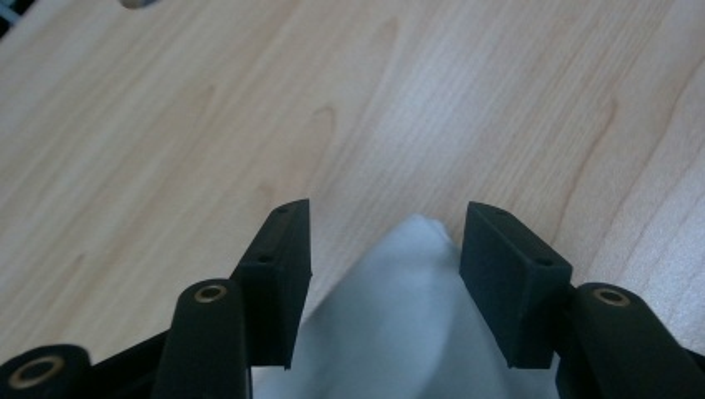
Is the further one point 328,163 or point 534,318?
point 328,163

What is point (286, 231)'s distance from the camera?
85 millimetres

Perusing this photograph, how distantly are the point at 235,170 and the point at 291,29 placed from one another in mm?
77

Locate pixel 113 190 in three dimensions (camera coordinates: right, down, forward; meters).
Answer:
(-0.115, -0.005, 0.172)

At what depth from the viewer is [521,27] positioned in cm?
14.3

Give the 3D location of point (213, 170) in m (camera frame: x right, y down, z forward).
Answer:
(-0.062, -0.013, 0.160)

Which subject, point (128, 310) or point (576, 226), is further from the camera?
point (128, 310)

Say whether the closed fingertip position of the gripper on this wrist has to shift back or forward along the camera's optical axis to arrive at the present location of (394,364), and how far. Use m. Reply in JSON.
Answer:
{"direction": "back", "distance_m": 0.018}

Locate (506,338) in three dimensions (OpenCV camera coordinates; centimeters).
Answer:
(3.2, 2.9, 7.5)

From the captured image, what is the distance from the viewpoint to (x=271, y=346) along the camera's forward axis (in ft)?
0.247

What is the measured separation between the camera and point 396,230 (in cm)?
12.9

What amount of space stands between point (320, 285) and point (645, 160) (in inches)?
4.51

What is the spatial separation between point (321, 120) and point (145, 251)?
0.095 metres

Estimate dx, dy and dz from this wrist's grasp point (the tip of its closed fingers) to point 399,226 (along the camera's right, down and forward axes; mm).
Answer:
(7, 2, 15)

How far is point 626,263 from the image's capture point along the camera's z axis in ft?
0.351

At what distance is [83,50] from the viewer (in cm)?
21.7

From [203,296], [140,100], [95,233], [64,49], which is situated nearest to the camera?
[203,296]

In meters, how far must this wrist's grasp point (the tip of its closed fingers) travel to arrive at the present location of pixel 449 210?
0.028

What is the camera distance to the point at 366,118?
0.485 ft

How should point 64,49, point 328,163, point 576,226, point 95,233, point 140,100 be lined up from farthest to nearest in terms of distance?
point 64,49
point 140,100
point 95,233
point 328,163
point 576,226

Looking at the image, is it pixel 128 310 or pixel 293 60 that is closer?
pixel 128 310

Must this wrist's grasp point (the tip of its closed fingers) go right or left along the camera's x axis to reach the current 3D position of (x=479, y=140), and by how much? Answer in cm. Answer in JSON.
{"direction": "right", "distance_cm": 3.7}

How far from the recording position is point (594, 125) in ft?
0.404

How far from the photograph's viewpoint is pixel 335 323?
0.346ft

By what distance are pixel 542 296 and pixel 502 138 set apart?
7.6cm

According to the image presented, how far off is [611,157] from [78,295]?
0.710 feet

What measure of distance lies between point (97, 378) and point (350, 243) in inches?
3.37
